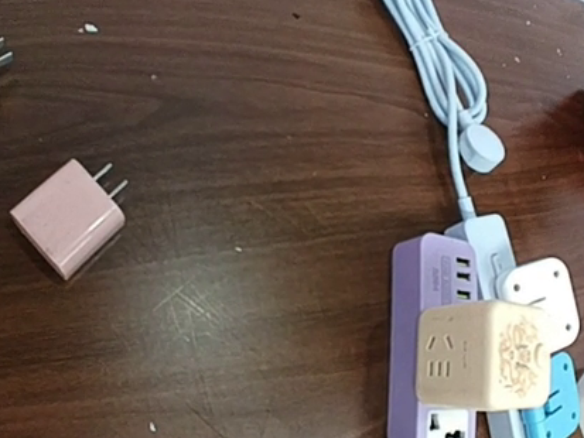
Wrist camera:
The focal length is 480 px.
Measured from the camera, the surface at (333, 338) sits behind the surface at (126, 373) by 0.052 m.
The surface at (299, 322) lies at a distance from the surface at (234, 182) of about 0.091 m.
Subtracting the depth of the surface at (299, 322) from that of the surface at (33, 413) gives -0.072 m.
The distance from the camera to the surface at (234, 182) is 0.280 m.
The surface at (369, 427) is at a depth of 0.271 m.
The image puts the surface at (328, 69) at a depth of 0.335 m.
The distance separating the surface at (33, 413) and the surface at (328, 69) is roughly 0.289 m.
